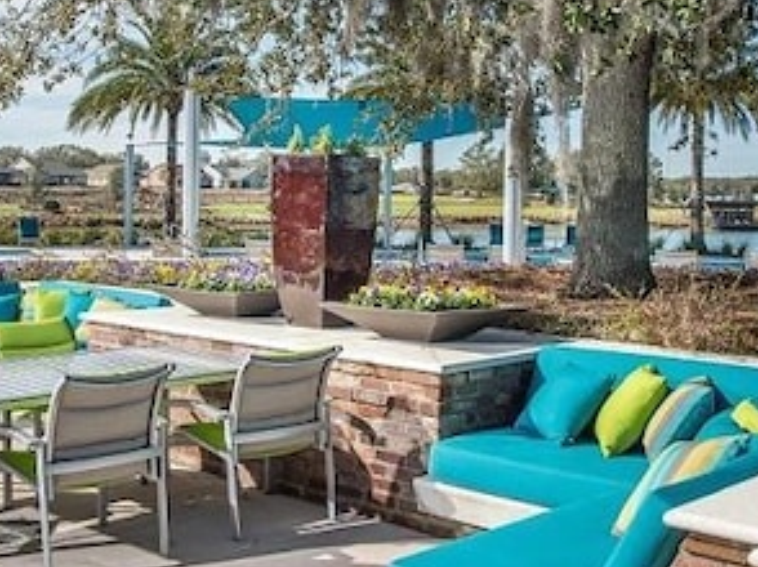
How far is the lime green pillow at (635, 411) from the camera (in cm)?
444.9
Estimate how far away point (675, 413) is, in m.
4.332
